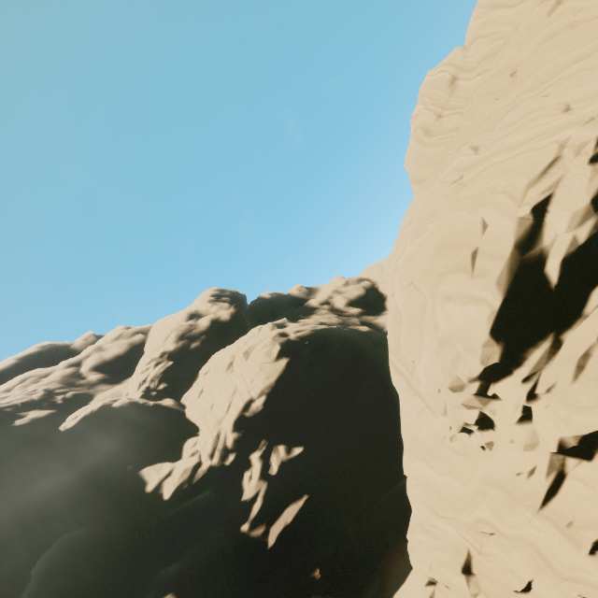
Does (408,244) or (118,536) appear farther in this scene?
(118,536)

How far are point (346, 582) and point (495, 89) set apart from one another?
5294 centimetres

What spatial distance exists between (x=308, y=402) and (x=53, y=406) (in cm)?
5255

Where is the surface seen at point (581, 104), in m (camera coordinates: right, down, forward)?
(11.38, -7.84, 12.04)

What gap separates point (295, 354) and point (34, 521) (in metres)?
44.9

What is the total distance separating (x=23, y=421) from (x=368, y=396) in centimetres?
6215

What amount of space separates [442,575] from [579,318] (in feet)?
50.7

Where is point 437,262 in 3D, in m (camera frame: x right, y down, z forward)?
(6.61, -1.76, 14.24)

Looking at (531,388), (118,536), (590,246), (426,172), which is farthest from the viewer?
(118,536)

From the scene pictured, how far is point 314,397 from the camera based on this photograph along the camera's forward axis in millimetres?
51094

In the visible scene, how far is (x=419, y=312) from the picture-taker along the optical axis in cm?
1727

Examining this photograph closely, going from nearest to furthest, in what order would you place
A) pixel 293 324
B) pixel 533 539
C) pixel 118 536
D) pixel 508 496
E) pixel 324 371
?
pixel 533 539, pixel 508 496, pixel 118 536, pixel 324 371, pixel 293 324

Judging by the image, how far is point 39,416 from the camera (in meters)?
55.8

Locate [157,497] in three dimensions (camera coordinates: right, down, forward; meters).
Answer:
(-20.37, 28.58, 43.03)

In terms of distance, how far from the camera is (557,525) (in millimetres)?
12461

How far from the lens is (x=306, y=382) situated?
52312 millimetres

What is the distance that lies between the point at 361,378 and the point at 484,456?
38.5 metres

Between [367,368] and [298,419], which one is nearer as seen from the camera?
[298,419]

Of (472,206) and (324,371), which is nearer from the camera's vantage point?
(472,206)

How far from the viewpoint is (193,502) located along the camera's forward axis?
1763 inches

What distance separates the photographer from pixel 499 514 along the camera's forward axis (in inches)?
587

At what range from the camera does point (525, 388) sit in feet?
40.0

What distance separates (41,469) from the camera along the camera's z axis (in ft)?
158
